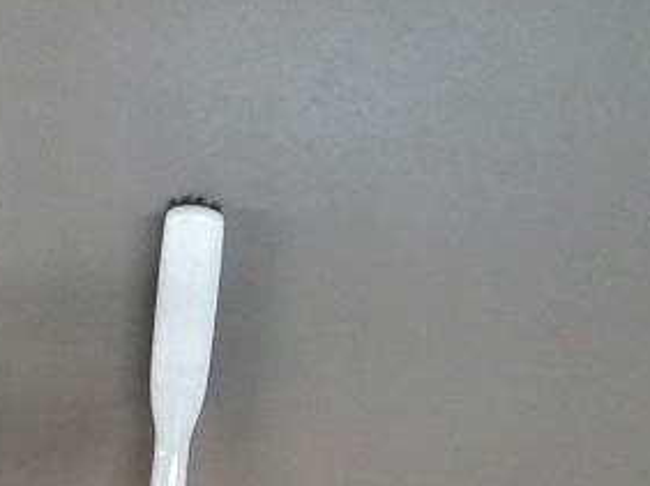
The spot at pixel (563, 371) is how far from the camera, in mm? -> 666
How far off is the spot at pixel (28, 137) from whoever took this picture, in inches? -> 23.4
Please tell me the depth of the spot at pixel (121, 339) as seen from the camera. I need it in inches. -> 24.4
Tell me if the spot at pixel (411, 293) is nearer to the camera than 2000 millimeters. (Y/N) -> Y
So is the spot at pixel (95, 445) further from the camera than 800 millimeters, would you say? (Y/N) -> N
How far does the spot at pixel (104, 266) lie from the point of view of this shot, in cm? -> 61.2
